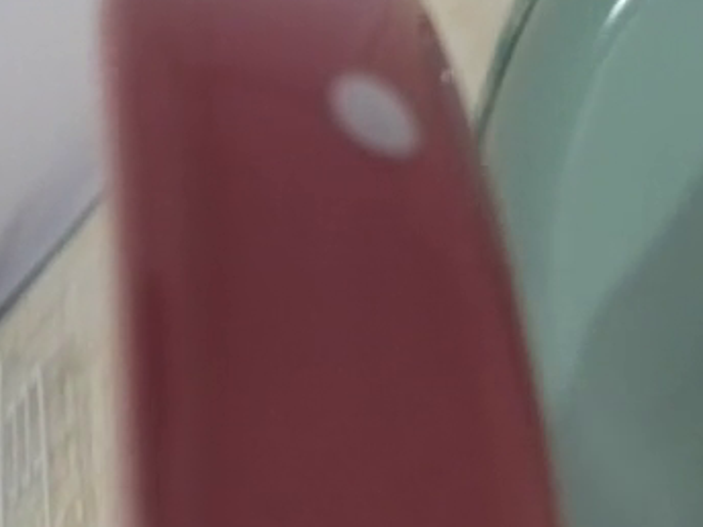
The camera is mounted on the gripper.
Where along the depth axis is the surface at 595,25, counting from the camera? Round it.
Estimated at 0.26 metres.
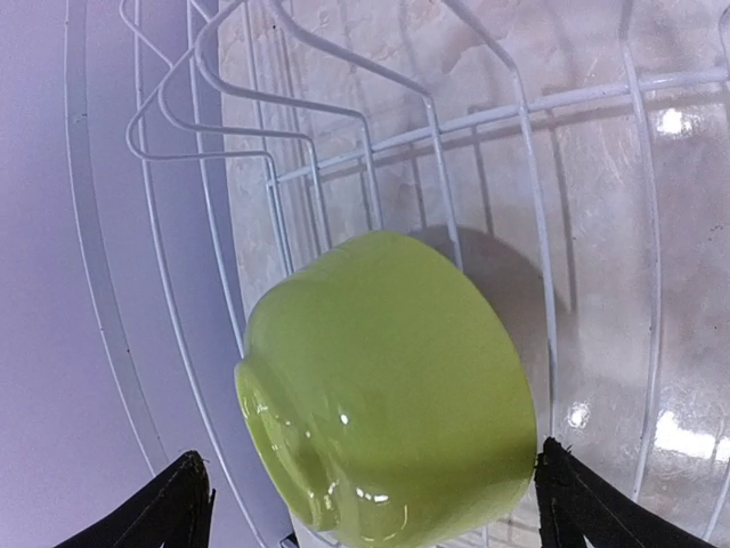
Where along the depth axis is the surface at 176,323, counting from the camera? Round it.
Estimated at 0.30 metres.
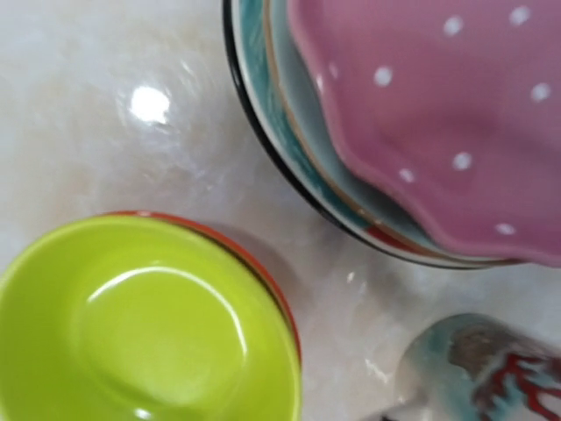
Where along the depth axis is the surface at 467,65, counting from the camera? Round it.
Estimated at 0.16 metres.
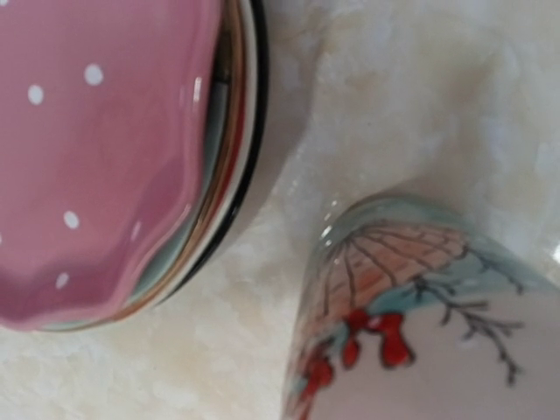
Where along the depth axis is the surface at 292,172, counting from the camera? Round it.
Estimated at 0.18 metres.
